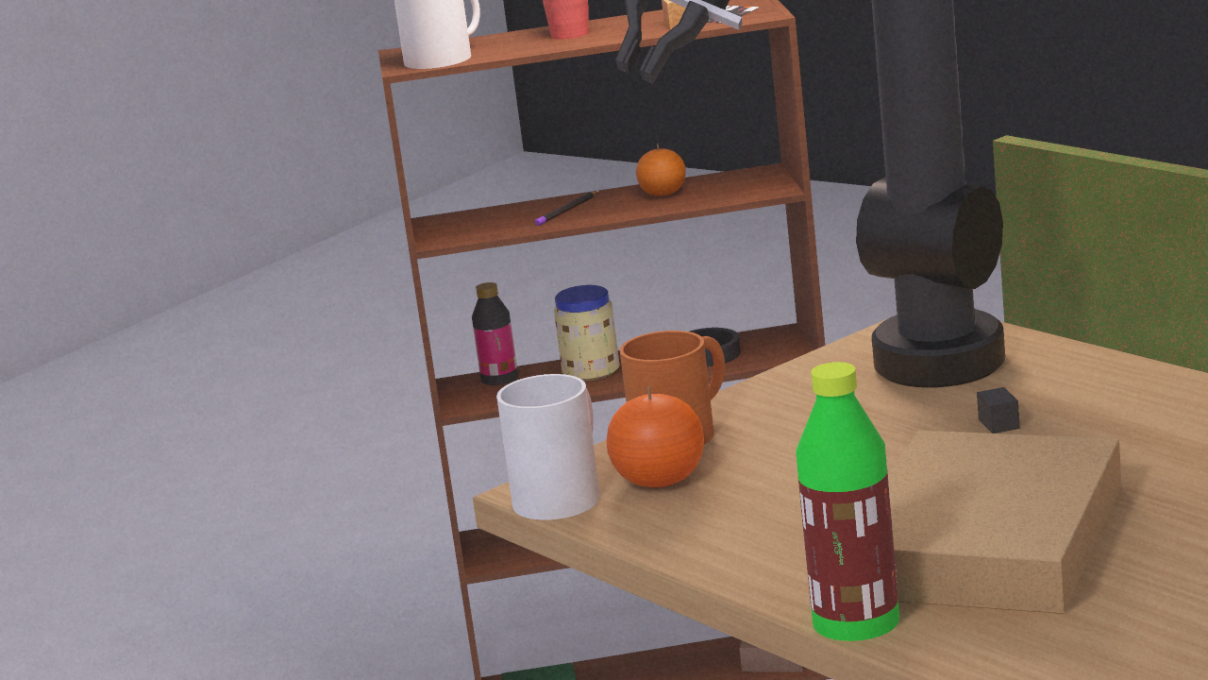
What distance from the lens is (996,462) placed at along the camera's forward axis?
1.802 metres

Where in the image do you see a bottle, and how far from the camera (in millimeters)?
(846, 513), 1615 millimeters

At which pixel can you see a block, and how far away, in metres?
[998, 410], 1.950 metres

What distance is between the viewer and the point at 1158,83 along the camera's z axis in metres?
5.133

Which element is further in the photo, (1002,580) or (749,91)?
(749,91)

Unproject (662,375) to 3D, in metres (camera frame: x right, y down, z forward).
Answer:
(0.049, 0.029, 1.973)

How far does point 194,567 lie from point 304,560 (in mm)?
194

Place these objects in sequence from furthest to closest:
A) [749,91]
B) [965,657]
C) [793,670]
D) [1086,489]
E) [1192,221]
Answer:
[749,91]
[793,670]
[1192,221]
[1086,489]
[965,657]

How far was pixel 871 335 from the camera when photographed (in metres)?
2.115

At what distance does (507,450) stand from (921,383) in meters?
0.391

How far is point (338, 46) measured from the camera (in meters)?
5.770

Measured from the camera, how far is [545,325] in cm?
504.1

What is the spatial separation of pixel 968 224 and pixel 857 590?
1.627ft

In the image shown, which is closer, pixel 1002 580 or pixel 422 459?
pixel 1002 580

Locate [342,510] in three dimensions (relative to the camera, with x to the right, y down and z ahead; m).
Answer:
(-0.467, 0.304, 4.246)

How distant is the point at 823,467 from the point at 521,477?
36.1 centimetres

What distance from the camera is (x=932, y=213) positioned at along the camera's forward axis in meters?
2.025

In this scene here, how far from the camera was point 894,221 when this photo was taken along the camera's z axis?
2.044 m

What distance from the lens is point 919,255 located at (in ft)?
6.674
